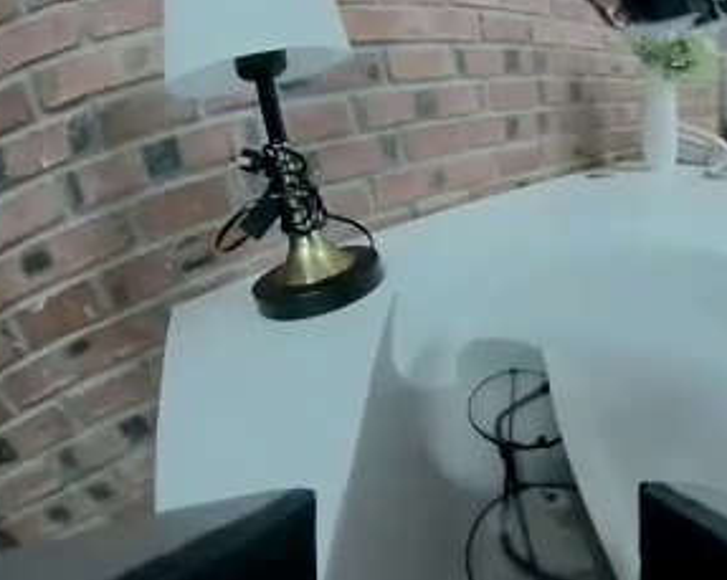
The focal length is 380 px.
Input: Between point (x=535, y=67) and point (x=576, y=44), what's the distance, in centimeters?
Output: I'd say 14.4 cm.
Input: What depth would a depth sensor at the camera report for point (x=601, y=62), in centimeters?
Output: About 66.7 cm.
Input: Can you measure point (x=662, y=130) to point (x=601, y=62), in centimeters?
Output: They're about 23.5 cm apart.
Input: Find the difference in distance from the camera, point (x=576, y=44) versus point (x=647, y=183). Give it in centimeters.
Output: 11.8 cm.
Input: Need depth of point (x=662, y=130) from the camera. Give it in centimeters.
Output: Looks like 55.7 cm.
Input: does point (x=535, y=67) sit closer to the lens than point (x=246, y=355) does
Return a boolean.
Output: false
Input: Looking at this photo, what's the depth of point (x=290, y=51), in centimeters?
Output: Depth: 27.9 cm.
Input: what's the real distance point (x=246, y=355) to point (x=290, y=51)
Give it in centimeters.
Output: That's roughly 23.5 cm.
